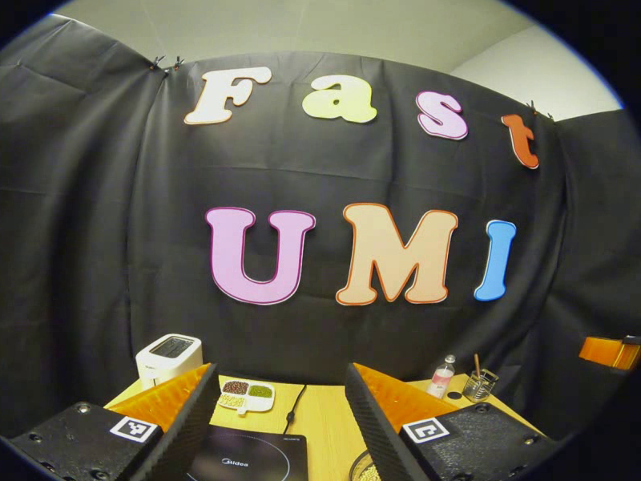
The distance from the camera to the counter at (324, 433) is 43.7 cm.
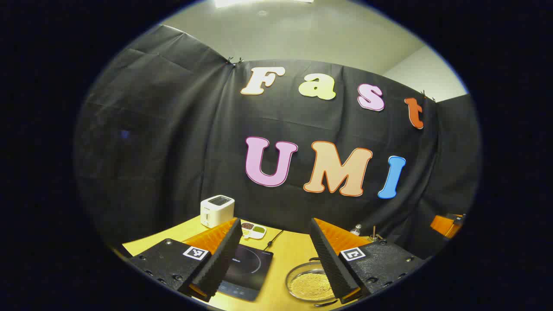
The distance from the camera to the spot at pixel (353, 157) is 64.5 cm.
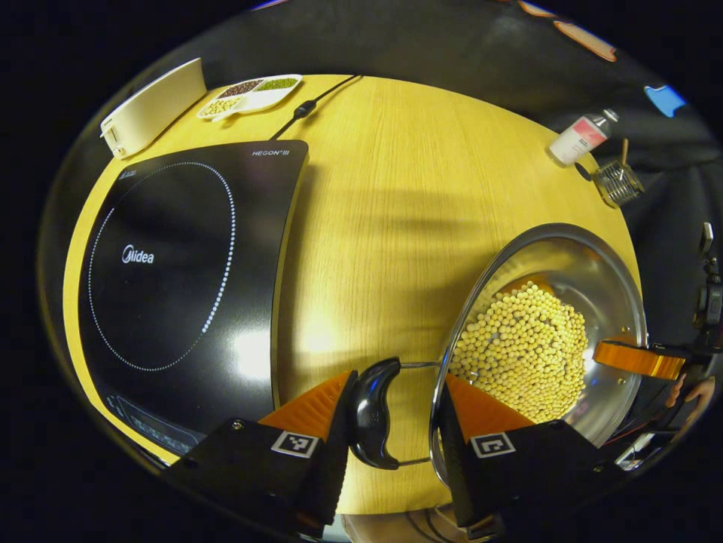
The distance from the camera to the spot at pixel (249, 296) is 14.5 cm.
